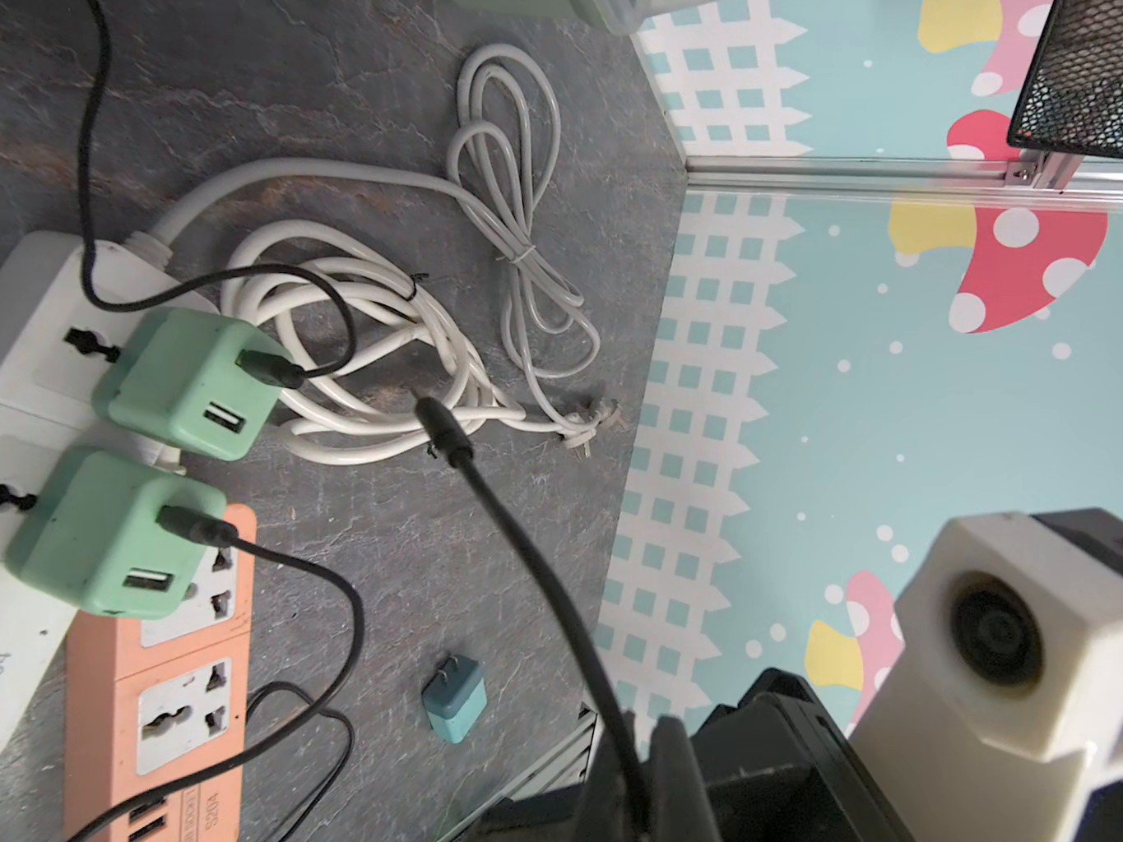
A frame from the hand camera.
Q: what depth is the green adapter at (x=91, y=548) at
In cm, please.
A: 16
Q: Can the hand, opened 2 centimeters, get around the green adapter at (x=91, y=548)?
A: no
